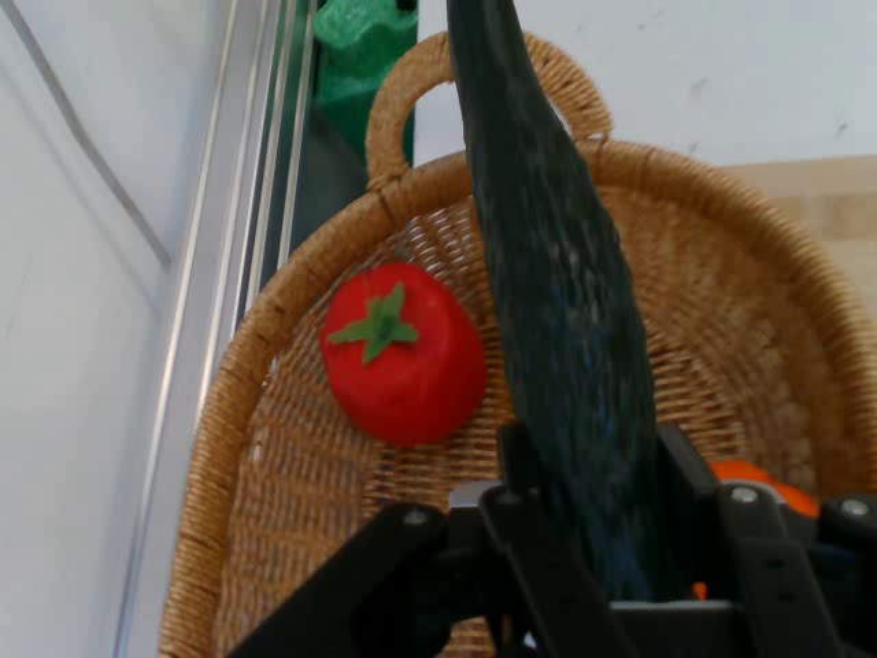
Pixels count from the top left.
Query: the red tomato, width
Answer in cm.
Result: 6.9 cm
